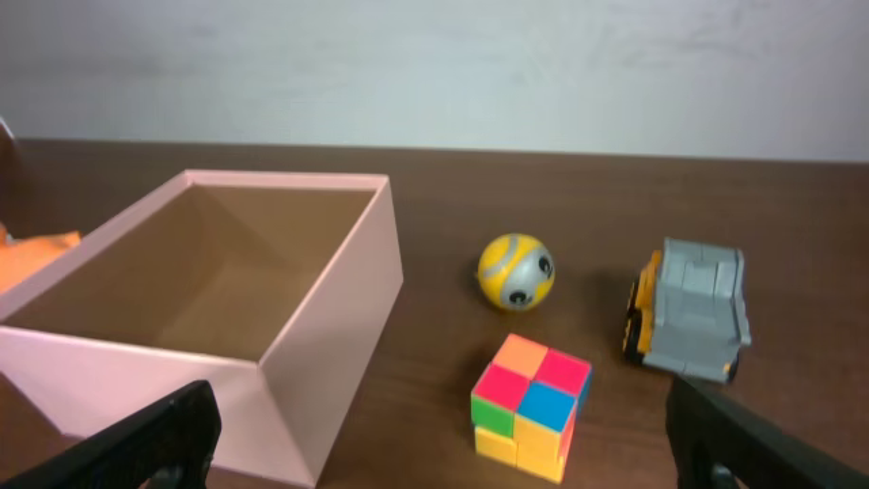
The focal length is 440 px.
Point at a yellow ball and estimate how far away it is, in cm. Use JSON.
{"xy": [518, 265], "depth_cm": 31.9}
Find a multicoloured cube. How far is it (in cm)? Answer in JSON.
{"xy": [530, 394], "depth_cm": 23.0}
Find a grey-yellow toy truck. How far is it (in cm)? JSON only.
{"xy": [686, 332], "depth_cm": 24.8}
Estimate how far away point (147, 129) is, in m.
0.76
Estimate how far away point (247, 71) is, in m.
0.65
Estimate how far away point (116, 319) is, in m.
0.31
